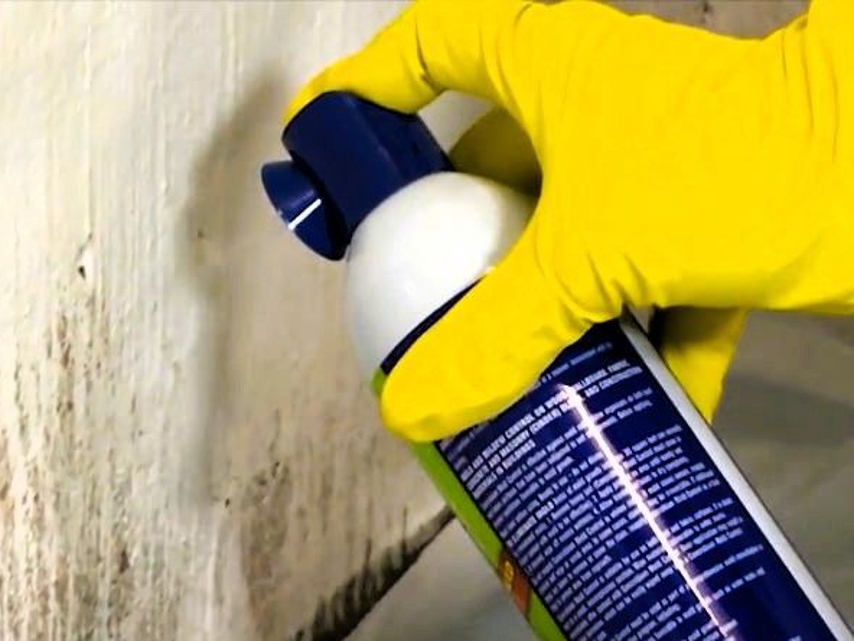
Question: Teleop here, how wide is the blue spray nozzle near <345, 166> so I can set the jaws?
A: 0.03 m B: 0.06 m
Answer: A

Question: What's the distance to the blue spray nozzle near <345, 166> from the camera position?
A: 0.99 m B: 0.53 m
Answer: B

